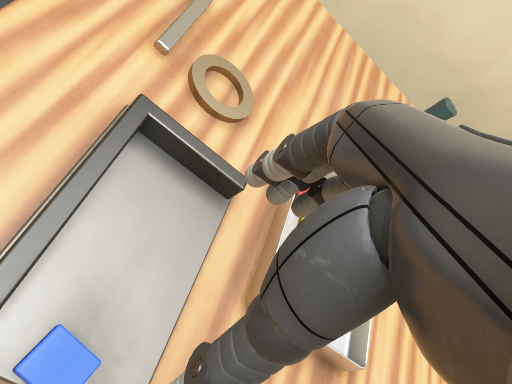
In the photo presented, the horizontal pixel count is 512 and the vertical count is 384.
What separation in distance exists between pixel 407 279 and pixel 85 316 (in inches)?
10.79

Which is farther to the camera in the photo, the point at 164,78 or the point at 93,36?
the point at 164,78

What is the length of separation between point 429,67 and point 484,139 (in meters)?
2.25

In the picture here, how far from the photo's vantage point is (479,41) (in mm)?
1890

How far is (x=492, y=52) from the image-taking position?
75.16 inches

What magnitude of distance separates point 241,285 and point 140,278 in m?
0.11

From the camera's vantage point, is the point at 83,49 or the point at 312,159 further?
the point at 83,49

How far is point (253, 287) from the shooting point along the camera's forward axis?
1.248 feet

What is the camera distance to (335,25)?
751mm

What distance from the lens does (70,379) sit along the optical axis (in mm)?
254

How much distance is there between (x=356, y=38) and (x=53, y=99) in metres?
1.99

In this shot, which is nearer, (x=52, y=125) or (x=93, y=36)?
(x=52, y=125)

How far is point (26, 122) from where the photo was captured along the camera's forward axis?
1.030 ft

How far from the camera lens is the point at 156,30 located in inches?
17.49

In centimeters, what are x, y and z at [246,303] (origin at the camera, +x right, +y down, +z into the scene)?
(-0.9, 10.7, 37.5)

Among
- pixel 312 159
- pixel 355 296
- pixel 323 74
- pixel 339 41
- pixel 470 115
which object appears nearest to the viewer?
pixel 355 296

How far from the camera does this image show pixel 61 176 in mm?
315

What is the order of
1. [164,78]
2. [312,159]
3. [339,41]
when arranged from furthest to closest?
[339,41] → [164,78] → [312,159]

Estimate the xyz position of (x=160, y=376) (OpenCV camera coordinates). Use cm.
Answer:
(-7.4, 14.3, 30.5)

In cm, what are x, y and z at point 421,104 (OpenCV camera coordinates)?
(93.4, -49.4, 221.6)

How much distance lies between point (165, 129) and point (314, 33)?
1.426 ft

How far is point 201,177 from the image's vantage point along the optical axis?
15.43 inches

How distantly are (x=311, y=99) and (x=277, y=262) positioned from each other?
53.7cm
